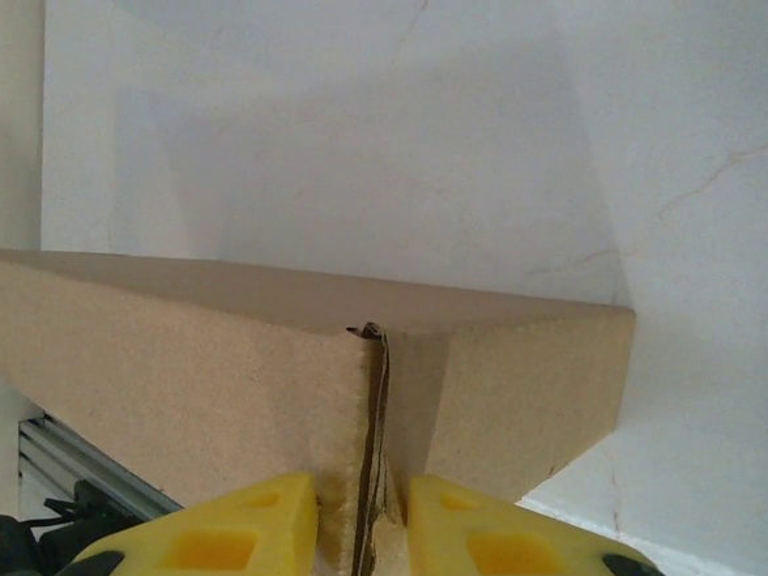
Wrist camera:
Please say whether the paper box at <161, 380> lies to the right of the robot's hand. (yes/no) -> no
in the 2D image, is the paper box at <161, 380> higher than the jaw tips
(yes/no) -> Yes.
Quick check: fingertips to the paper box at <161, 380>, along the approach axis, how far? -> 35mm in the pointing direction.
